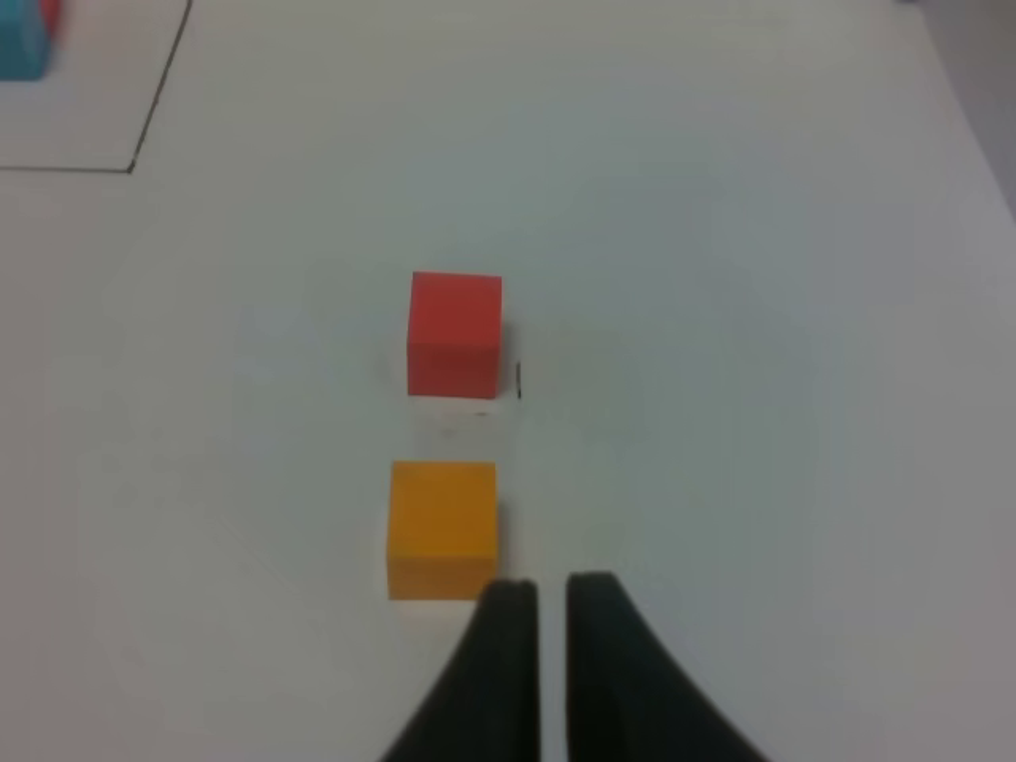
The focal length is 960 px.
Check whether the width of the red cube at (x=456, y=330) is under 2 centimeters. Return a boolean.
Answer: False
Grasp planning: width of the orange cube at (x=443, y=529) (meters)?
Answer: 0.040 meters
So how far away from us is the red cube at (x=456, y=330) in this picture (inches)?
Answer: 16.2 inches
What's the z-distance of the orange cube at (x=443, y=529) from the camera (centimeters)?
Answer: 35.4 centimeters
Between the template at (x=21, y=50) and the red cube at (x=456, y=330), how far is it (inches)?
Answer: 12.4 inches
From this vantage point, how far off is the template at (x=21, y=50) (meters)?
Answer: 0.532 meters
